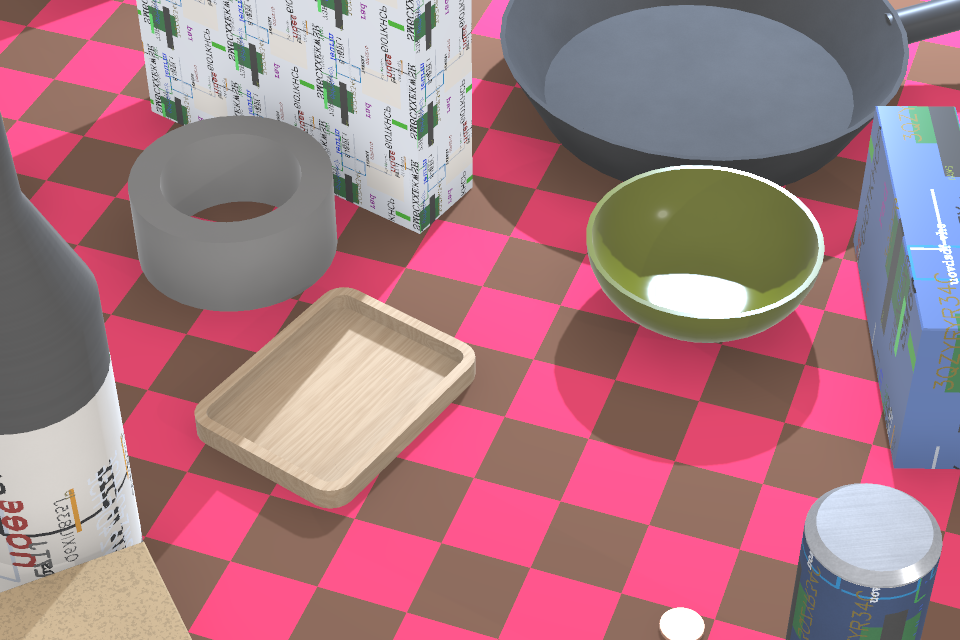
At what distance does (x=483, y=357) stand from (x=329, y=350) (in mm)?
80

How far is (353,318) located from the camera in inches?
41.33

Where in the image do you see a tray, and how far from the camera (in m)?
(335, 396), 1.007 m

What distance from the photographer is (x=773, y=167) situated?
1.100 metres

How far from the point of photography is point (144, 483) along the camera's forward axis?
967mm

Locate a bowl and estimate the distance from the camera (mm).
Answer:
(704, 252), 1086 mm

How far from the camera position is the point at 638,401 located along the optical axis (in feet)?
3.308

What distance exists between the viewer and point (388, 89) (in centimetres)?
105.0

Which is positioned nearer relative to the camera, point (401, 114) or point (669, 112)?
point (401, 114)

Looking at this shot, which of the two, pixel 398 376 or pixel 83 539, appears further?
pixel 398 376

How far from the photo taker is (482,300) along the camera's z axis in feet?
3.493

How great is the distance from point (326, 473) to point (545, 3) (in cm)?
38.8

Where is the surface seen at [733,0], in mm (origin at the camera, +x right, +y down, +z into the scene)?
(161, -203, 1260)

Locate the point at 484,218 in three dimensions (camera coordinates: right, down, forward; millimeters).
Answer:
(3, -57, 1115)

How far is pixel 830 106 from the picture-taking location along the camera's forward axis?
1185 millimetres

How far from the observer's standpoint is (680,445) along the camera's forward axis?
3.233 feet

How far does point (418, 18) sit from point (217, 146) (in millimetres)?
154

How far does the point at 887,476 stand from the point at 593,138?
0.850 feet

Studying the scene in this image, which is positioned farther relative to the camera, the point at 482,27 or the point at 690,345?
the point at 482,27
